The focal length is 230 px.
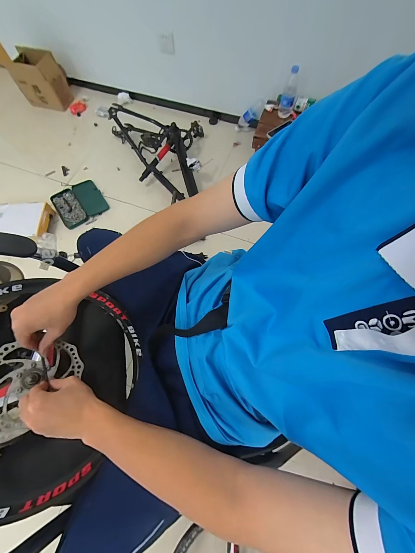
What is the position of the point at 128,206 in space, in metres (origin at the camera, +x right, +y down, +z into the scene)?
(-0.432, -0.381, 1.248)

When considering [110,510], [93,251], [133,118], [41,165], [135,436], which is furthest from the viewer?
[41,165]

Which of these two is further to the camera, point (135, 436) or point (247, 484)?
point (135, 436)

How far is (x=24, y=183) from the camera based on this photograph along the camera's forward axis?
1.26 m

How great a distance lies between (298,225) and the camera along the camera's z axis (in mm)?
247

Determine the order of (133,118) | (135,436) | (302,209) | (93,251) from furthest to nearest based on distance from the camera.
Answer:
(133,118) > (93,251) > (135,436) > (302,209)

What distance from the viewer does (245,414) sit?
35.6 cm

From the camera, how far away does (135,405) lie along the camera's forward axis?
472mm

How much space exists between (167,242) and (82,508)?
0.49 metres

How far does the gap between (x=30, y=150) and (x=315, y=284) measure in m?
1.89

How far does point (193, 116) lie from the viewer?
152.1 centimetres

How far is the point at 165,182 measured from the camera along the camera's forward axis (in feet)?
3.96

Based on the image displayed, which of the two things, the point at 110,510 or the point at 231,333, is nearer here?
the point at 231,333

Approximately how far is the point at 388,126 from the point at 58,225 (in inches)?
54.91

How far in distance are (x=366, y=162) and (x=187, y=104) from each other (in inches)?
63.95

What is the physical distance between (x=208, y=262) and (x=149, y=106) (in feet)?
4.97

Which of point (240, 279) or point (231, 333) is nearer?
point (231, 333)

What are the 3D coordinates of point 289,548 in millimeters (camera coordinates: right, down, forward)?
(71, 234, 196)

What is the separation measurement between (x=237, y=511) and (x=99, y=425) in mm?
208

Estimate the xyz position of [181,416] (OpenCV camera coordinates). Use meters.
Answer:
(-0.047, 0.248, 0.404)

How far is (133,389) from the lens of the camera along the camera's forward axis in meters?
0.51

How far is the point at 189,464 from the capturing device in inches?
10.91

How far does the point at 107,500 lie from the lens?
39.1 centimetres
